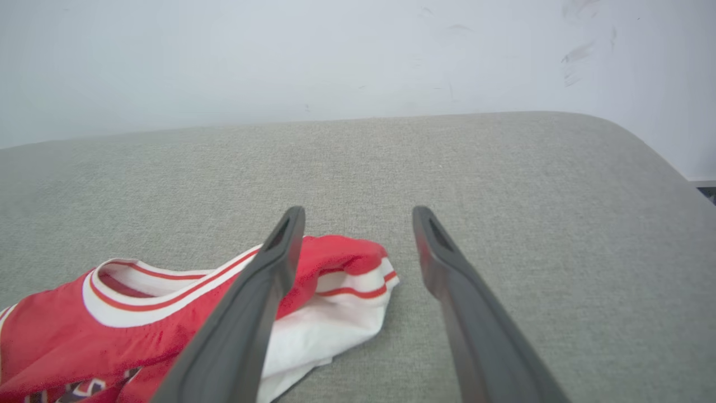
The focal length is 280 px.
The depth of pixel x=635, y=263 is 7.5 inches.
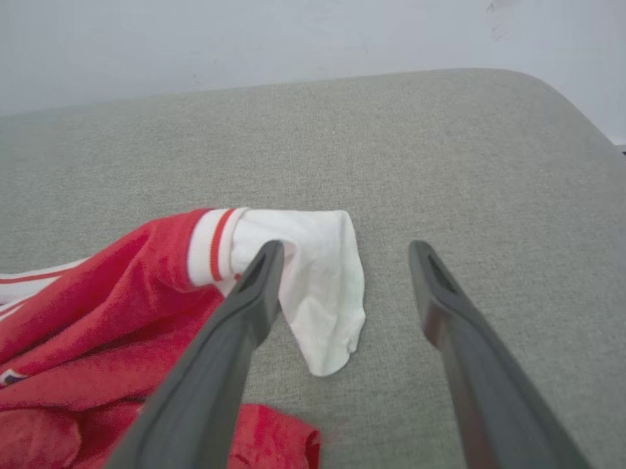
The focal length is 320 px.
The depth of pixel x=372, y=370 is 6.3 inches.
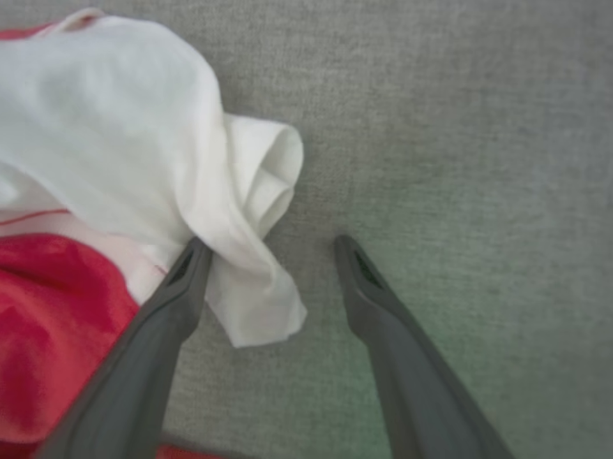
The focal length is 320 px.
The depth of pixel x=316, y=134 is 3.8 inches.
